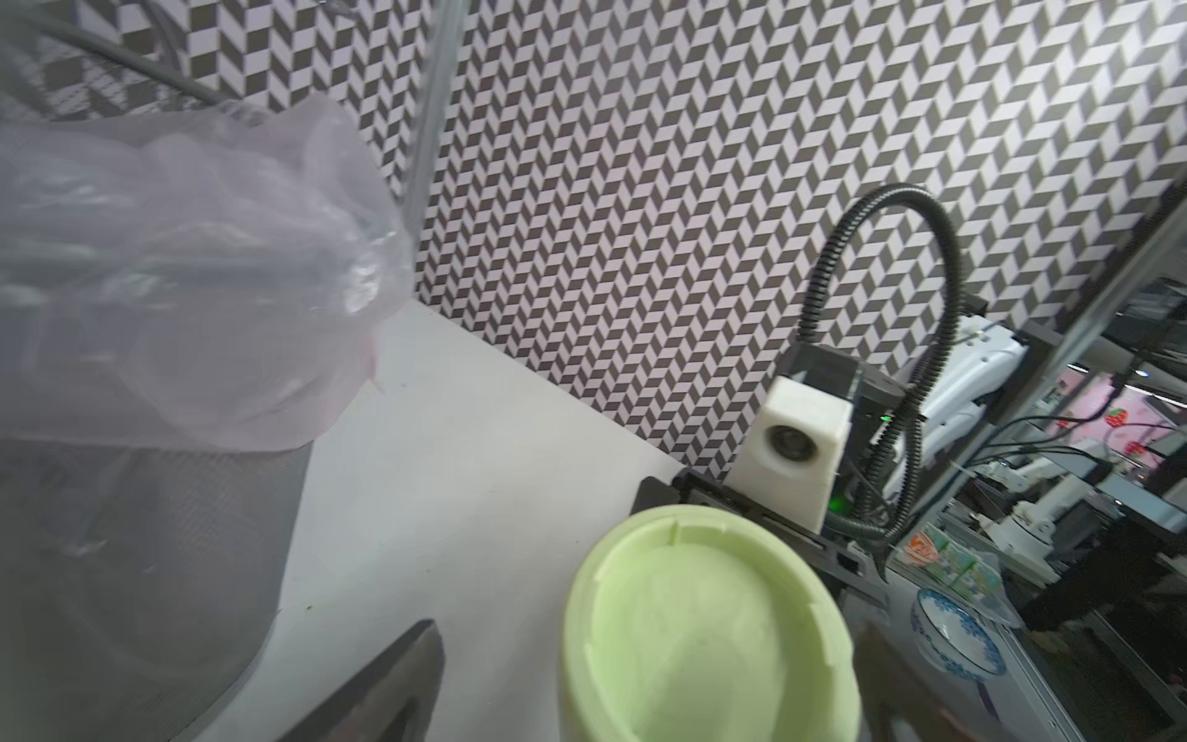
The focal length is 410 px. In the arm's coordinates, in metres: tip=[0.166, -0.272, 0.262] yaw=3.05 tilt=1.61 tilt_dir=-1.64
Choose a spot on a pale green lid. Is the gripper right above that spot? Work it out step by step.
Pale green lid: pixel (706, 647)
Where the gripper would land: below the image
Error right in the image ≈ 0.024 m
Error up in the image ≈ 0.005 m
Image right, in the arm's axes = (cos(yaw), sin(yaw)) = (cos(3.05), sin(3.05)) = (-0.996, 0.091)
Image up, in the arm's axes = (-sin(yaw), cos(yaw)) = (-0.091, -0.996)
Move = error right × image right + error up × image up = 0.024 × (-0.996, 0.091) + 0.005 × (-0.091, -0.996) = (-0.024, -0.003) m
Target = tip + move = (0.166, -0.272) + (-0.024, -0.003) = (0.142, -0.275) m
Length of the move = √((-0.024)² + (-0.003)²) = 0.024 m
Lined up (within 0.02 m)? 0.024 ≥ 0.02, so no
